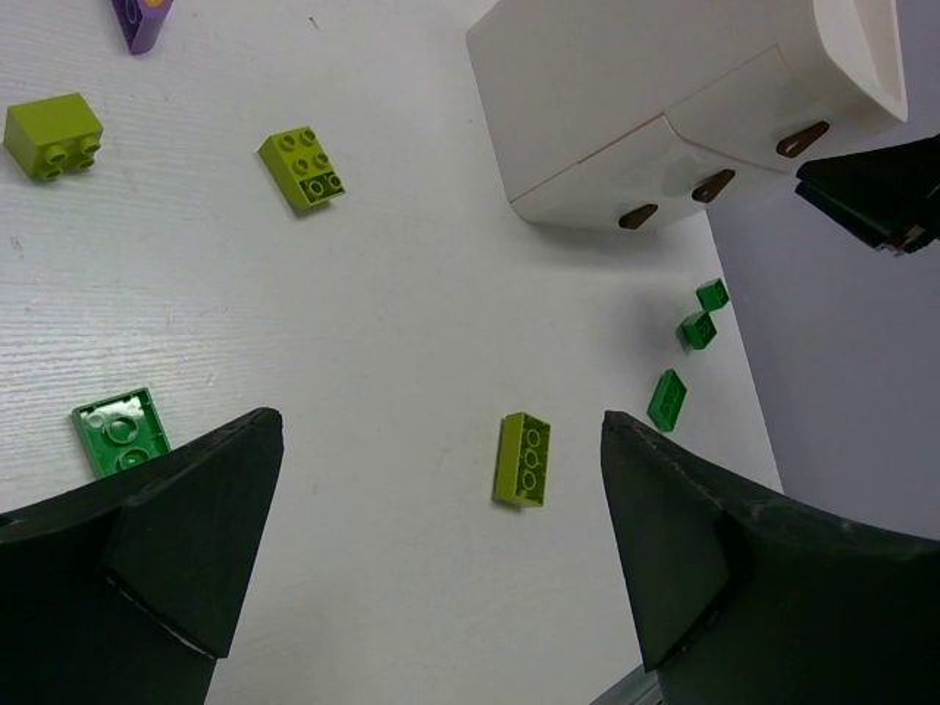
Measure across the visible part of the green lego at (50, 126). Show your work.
Actual size ≈ 3.3 cm
Edges: (45, 100), (61, 173)
Size in pixels = √((61 - 45)² + (173 - 100)²) = 75 px
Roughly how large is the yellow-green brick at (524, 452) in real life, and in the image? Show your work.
Actual size ≈ 6.7 cm
Edges: (518, 506), (529, 414)
Size in pixels = √((529 - 518)² + (506 - 414)²) = 93 px
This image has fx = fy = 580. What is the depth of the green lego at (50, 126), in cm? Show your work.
Depth = focal length · actual size / size in pixels = 580 · 3.3 / 75 = 25.5 cm
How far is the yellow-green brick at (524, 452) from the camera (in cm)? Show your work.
Depth = focal length · actual size / size in pixels = 580 · 6.7 / 93 = 41.8 cm
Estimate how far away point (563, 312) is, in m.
0.524
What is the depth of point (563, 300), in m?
0.528
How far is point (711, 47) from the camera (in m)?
0.372
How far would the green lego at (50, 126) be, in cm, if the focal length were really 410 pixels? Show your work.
Depth = focal length · actual size / size in pixels = 410 · 3.3 / 75 = 18.0 cm
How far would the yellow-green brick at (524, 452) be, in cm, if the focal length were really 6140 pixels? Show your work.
Depth = focal length · actual size / size in pixels = 6140 · 6.7 / 93 = 442.3 cm
